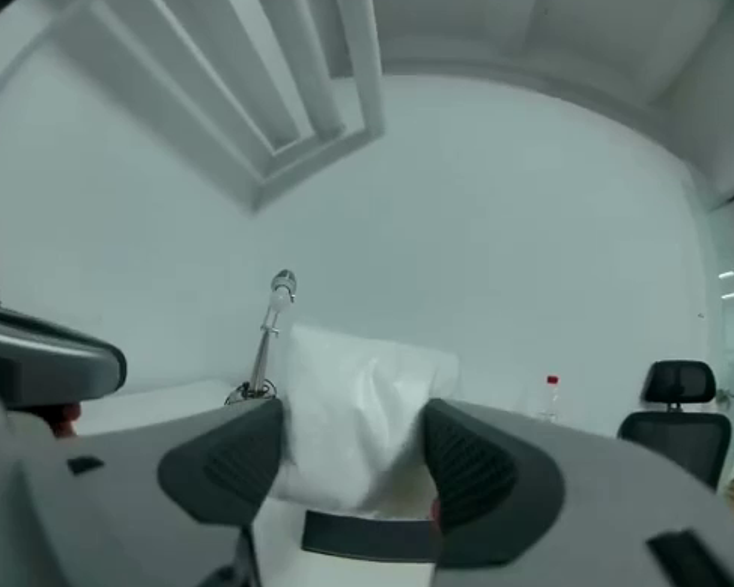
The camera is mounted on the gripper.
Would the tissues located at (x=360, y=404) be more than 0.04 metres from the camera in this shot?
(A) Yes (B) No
(A) Yes

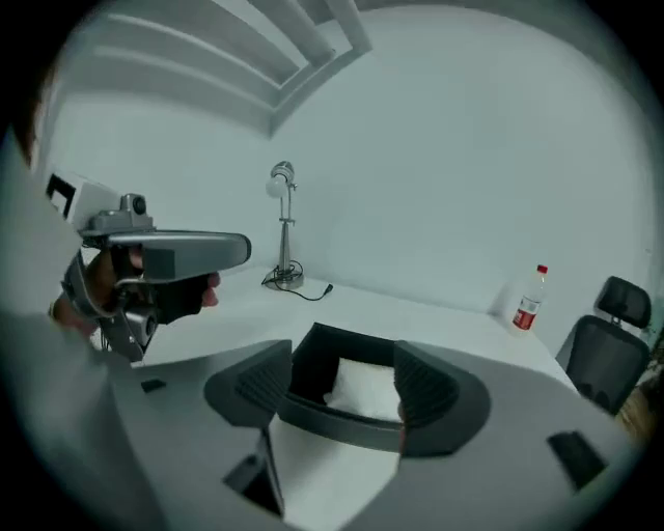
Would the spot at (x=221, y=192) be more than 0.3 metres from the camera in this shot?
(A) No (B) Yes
(B) Yes

